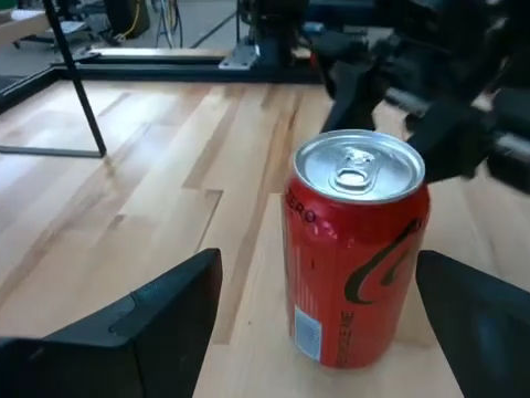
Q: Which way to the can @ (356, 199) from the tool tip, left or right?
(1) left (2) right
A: (2)
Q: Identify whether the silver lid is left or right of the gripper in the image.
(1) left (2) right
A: (2)
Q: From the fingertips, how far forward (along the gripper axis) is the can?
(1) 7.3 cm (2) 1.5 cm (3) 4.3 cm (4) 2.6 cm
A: (4)
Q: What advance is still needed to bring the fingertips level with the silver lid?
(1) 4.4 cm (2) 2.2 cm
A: (1)
